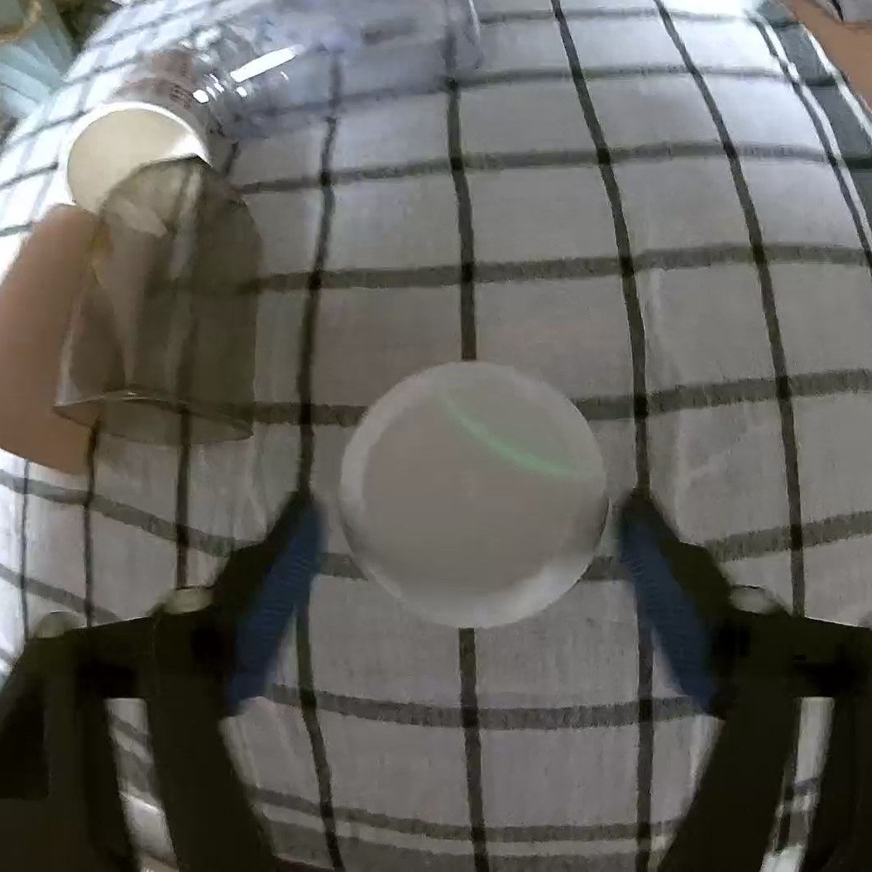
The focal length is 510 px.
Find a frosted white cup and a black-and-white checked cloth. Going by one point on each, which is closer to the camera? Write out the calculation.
Frosted white cup: pixel (471, 474), depth ≈ 10.1 cm
Black-and-white checked cloth: pixel (660, 213), depth ≈ 18.4 cm
Compare the depths: 10.1 < 18.4
Answer: frosted white cup
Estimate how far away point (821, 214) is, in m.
0.175
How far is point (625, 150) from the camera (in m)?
0.195
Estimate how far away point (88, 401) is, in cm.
12.2
